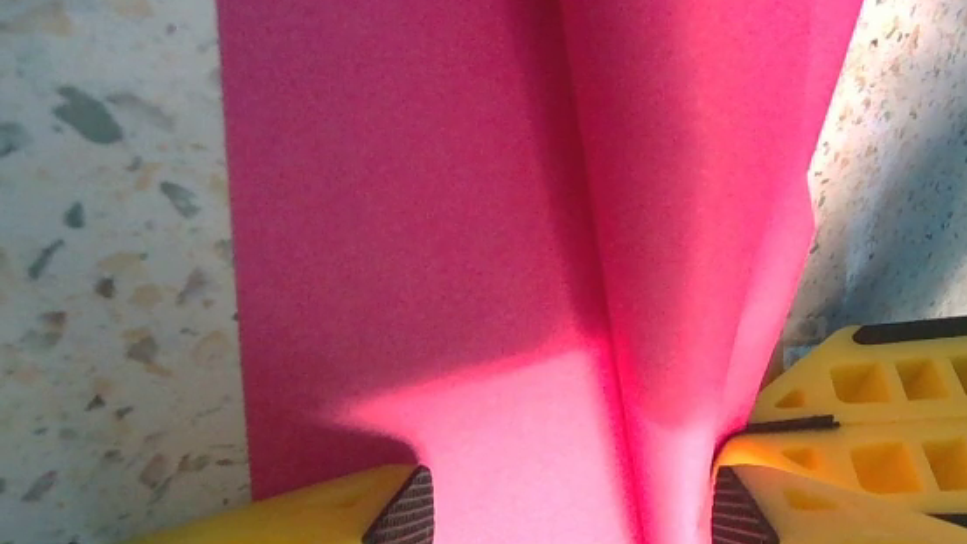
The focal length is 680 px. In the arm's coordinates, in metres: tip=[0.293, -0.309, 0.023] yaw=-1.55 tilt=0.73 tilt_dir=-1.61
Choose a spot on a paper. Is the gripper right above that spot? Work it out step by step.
Paper: at (439, 177)
Going straight down, the gripper lands at: (516, 447)
Offset right in the picture ≈ -0.007 m
Offset up in the picture ≈ 0.045 m
Picture right, in the arm's axes = (cos(yaw), sin(yaw)) = (cos(-1.55), sin(-1.55)) = (0.021, -1.000)
Picture up, in the arm's axes = (-sin(yaw), cos(yaw)) = (1.000, 0.021)
Move = offset right × picture right + offset up × picture up = -0.007 × (0.021, -1.000) + 0.045 × (1.000, 0.021) = (0.045, 0.008) m
Target = tip + move = (0.293, -0.309) + (0.045, 0.008) = (0.338, -0.301) m
Distance to move = √(0.045² + 0.008²) = 0.046 m
Lined up (within 0.02 m)? 0.046 ≥ 0.02, so no
